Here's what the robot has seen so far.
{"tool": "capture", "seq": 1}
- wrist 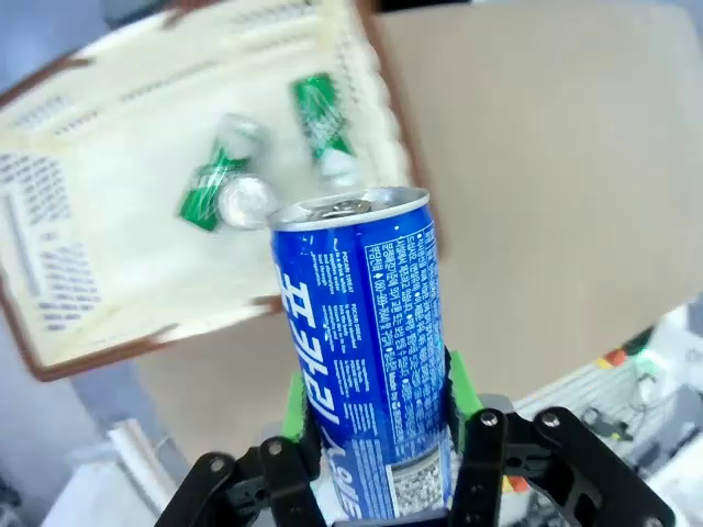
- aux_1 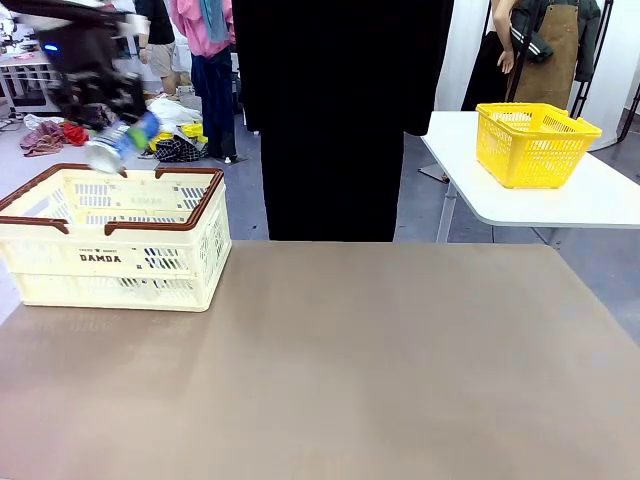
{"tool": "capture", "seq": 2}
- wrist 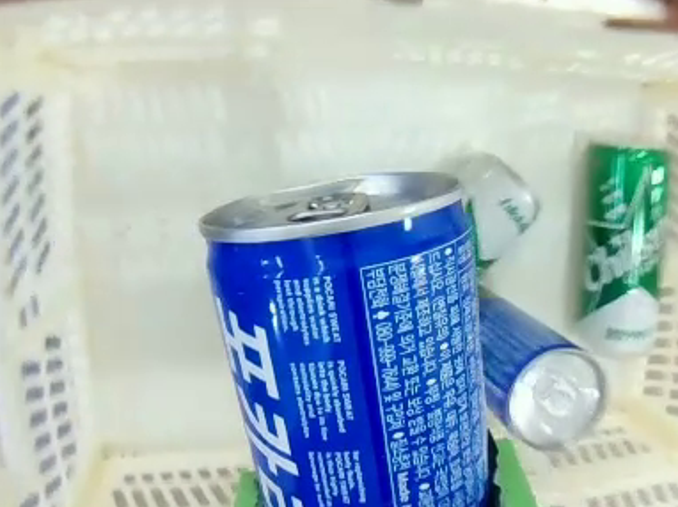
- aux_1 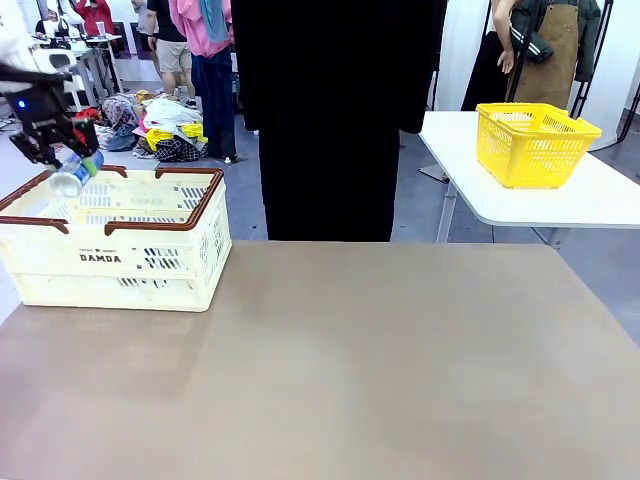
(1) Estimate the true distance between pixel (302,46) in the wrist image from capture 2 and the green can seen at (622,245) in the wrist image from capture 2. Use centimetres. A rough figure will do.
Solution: roughly 22 centimeters
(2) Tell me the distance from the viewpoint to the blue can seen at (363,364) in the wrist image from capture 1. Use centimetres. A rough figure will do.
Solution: The camera is 11 centimeters from the blue can seen at (363,364) in the wrist image from capture 1.
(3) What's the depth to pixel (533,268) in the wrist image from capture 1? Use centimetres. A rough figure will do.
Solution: I'd estimate 54 centimeters.
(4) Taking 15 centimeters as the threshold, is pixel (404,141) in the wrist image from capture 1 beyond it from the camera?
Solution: Yes
